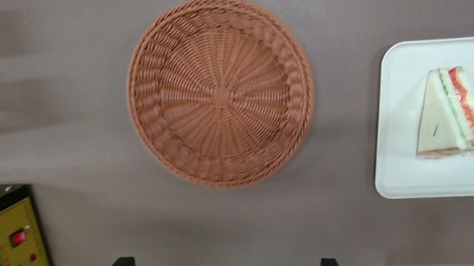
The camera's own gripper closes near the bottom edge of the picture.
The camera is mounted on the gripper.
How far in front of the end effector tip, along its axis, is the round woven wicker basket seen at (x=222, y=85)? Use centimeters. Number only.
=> 38
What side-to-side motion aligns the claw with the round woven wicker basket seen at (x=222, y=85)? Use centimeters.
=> 4 left
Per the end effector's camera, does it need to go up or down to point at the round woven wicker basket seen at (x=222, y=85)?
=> up
